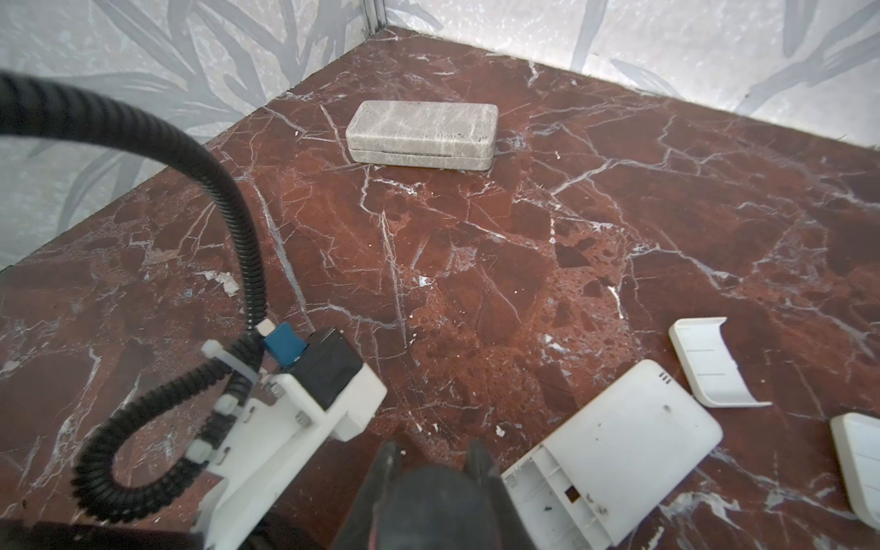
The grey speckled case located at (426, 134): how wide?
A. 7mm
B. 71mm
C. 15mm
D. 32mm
B
